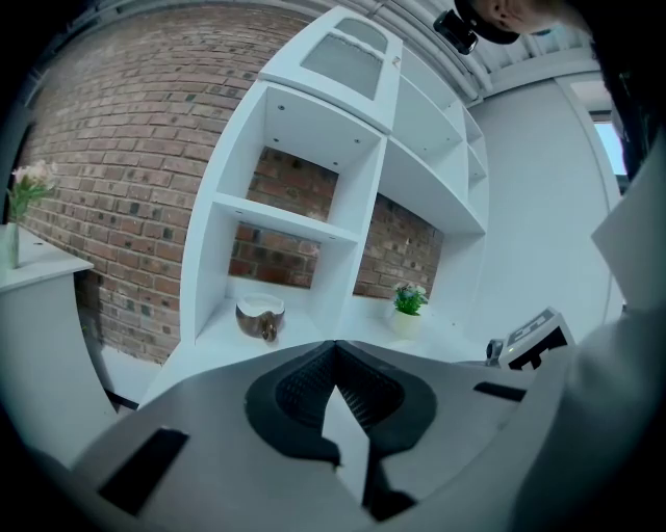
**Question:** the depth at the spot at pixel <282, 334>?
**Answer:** 31.8 cm

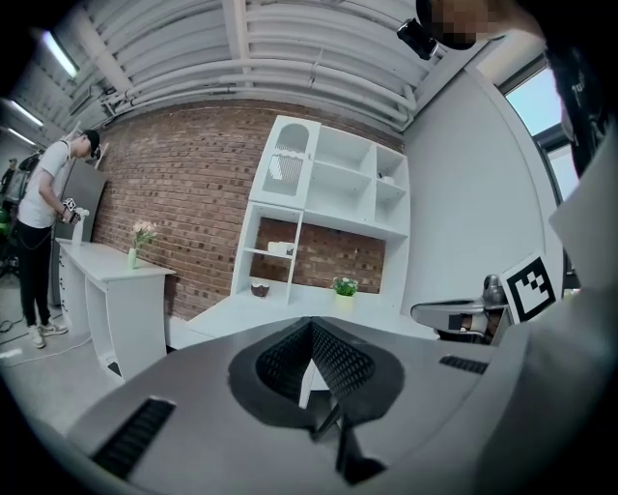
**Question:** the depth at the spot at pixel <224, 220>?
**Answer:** 97.5 cm

